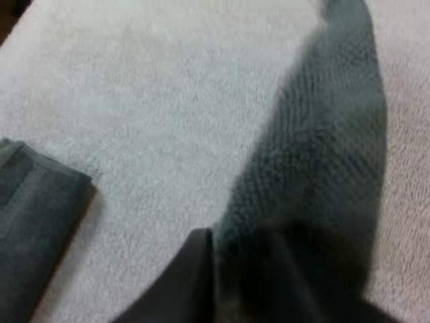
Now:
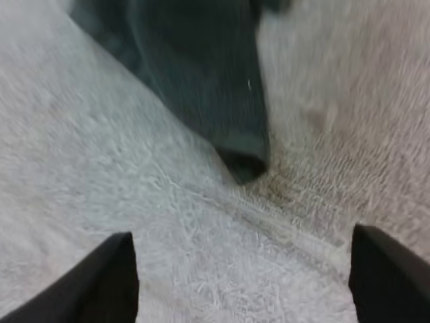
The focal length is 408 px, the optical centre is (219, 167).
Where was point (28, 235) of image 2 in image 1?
out of view
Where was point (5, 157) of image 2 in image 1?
out of view
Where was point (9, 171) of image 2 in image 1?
out of view
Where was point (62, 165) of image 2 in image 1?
out of view
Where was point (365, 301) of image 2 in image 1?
on the gripper
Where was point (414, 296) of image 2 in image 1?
on the gripper
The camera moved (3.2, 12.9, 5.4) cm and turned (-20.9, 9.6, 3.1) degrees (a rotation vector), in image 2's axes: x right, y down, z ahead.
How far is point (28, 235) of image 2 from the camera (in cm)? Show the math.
In image 1: out of view, so can't triangulate
Estimated depth ≈ 28.5 cm
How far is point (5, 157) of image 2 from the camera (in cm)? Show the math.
In image 1: out of view, so can't triangulate
Estimated depth ≈ 28.7 cm
